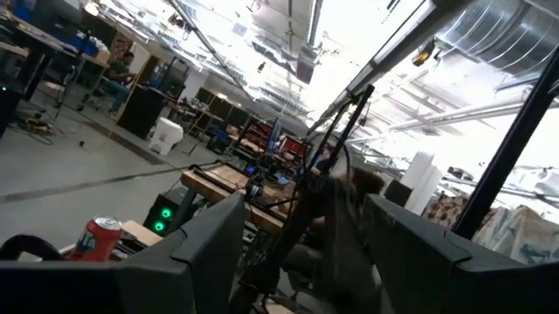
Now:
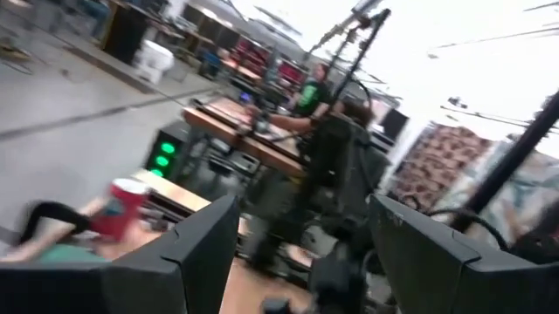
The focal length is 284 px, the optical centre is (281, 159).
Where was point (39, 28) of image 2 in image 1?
[66, 106]
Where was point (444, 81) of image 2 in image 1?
[441, 154]
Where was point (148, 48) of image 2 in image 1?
[161, 124]
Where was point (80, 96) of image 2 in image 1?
[92, 164]
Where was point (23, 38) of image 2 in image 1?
[50, 114]
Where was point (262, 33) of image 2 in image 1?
[269, 112]
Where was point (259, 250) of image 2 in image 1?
[233, 302]
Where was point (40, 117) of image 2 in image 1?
[49, 182]
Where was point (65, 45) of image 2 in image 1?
[86, 120]
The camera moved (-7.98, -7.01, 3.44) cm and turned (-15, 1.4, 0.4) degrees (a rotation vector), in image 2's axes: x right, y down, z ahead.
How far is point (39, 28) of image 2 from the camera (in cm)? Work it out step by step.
Same point in image 1: (66, 106)
Lens distortion: small
Corrected for the turn = (66, 106) rotated by (15, -1.4, -0.4) degrees = (34, 23)
Disparity in x = 34 - 39 = -5 px, too small to triangulate
Depth by eye: about 420.6 cm
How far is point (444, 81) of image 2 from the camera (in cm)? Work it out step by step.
Same point in image 1: (441, 154)
Lens distortion: small
Corrected for the turn = (441, 154) rotated by (15, -1.4, -0.4) degrees = (438, 77)
Disparity in x = 438 - 444 = -6 px, too small to triangulate
Depth by eye: about 455.2 cm
